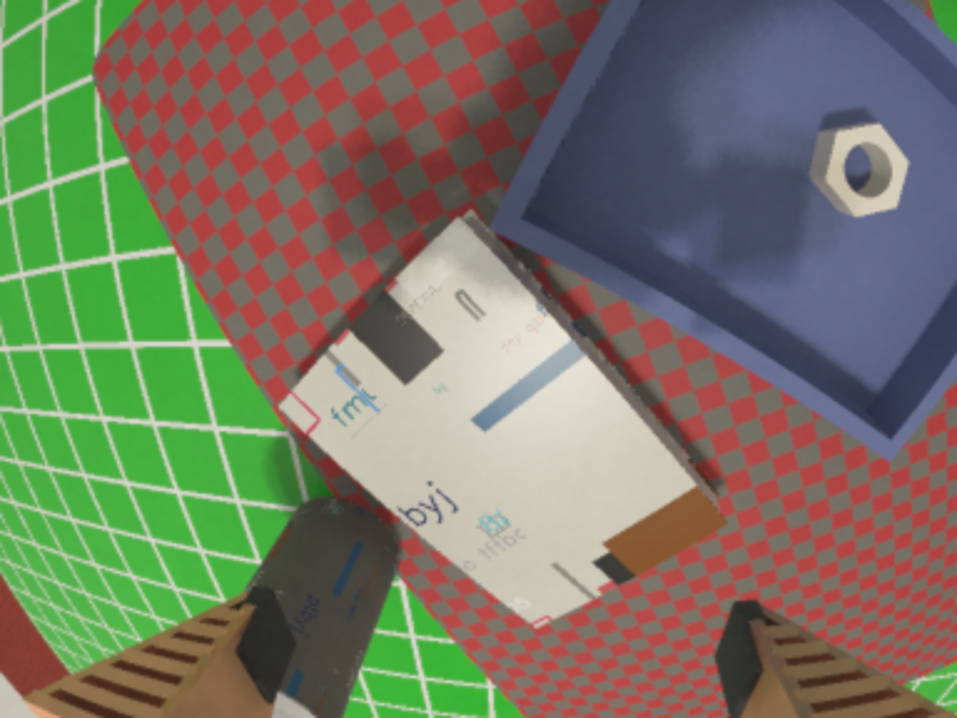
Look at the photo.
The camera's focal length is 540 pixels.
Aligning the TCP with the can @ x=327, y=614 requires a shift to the left.
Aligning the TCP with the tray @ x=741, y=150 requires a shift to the right.
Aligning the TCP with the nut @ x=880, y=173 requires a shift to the right.
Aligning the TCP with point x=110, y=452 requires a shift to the left.
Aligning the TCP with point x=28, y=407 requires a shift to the left.
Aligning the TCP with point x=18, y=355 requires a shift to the left.
